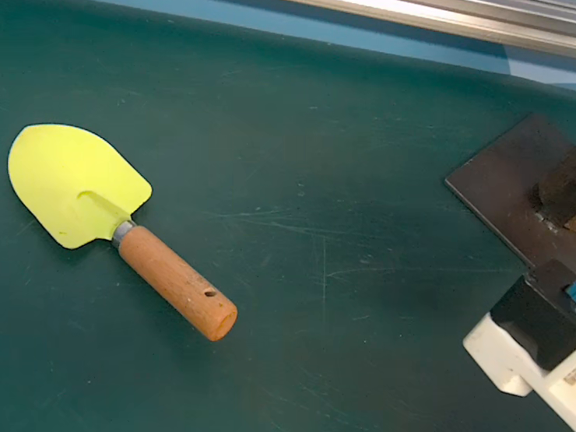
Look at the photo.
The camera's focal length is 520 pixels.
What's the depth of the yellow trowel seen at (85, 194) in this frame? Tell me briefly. Somewhere near 12.5 inches.
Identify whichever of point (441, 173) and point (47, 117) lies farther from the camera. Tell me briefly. The farther one is point (441, 173).
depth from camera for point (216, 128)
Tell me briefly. I'd say 15.1 inches.
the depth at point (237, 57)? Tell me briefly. Around 17.0 inches.
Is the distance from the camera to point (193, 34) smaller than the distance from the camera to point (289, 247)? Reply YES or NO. NO
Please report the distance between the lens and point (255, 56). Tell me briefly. I'd estimate 17.3 inches.
